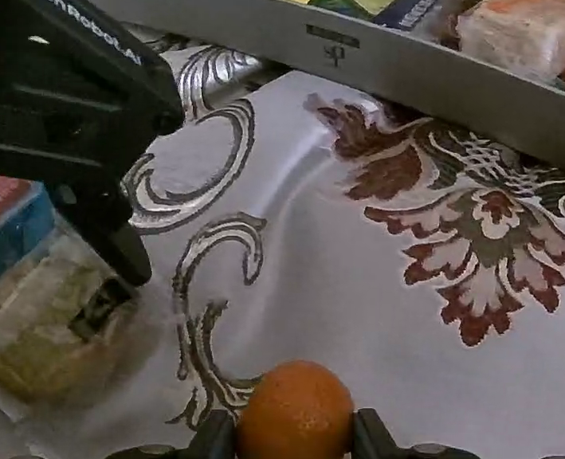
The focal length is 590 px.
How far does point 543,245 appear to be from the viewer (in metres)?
0.186

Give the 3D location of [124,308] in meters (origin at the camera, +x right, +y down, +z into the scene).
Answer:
(-0.049, 0.024, 0.180)

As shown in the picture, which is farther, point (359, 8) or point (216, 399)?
point (359, 8)

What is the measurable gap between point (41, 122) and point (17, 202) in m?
0.091

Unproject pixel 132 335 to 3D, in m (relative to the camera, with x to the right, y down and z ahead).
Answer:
(-0.049, 0.034, 0.190)

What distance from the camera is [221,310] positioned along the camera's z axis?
0.656ft

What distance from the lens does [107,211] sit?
150 millimetres

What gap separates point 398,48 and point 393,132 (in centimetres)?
3.4

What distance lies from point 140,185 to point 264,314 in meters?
0.065

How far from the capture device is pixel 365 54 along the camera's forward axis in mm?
231

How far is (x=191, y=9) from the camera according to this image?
264mm

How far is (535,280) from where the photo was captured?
0.181 metres

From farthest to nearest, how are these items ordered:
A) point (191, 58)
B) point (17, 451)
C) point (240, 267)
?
point (191, 58) > point (240, 267) > point (17, 451)

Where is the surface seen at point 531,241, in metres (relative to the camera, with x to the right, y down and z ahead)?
(0.083, 0.003, 0.187)

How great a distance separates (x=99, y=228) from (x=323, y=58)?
131 millimetres

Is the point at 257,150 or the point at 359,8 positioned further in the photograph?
the point at 359,8

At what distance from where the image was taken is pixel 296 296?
19.9 cm

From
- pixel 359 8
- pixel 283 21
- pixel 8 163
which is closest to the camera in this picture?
pixel 8 163

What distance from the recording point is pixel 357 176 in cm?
21.8

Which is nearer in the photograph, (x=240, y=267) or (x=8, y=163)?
(x=8, y=163)

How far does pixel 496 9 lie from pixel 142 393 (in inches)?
7.59

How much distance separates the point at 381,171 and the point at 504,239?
0.053m

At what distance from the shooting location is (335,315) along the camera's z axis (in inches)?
7.55
